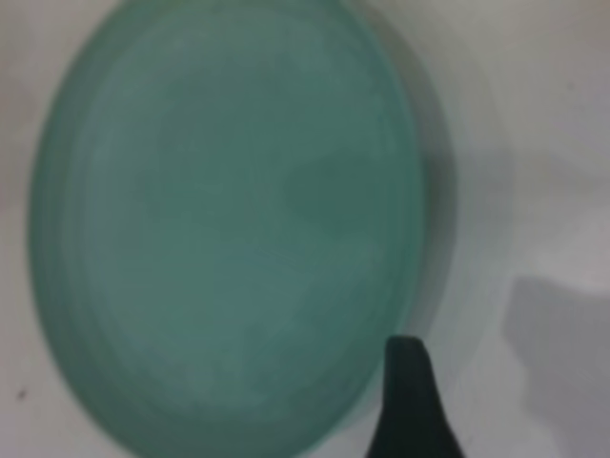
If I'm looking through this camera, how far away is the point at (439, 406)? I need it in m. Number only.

0.097

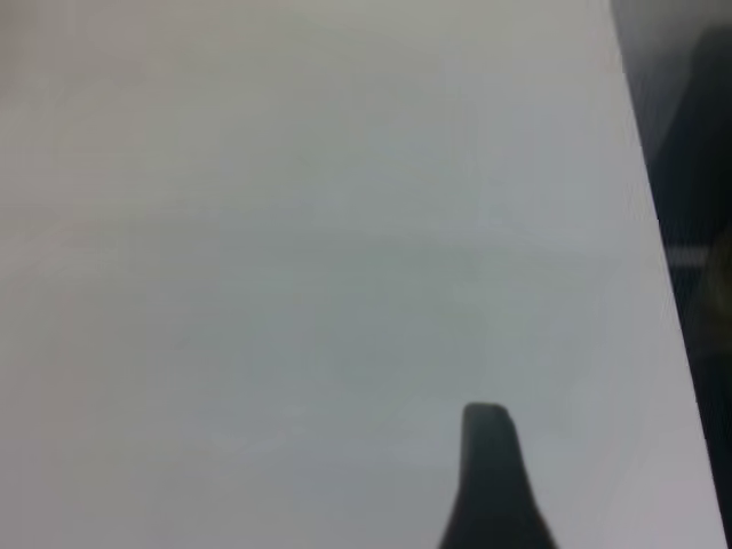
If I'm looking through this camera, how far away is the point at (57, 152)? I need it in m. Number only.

0.525

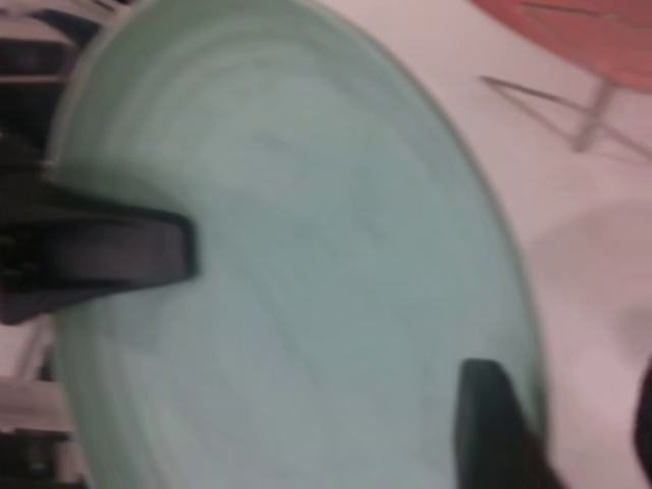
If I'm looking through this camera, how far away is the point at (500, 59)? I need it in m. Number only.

0.419

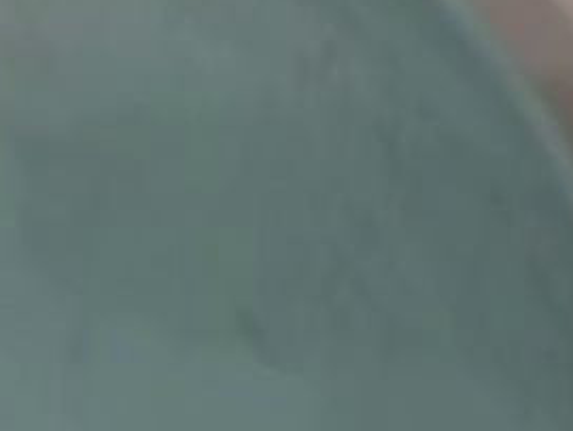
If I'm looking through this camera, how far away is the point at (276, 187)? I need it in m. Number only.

0.151

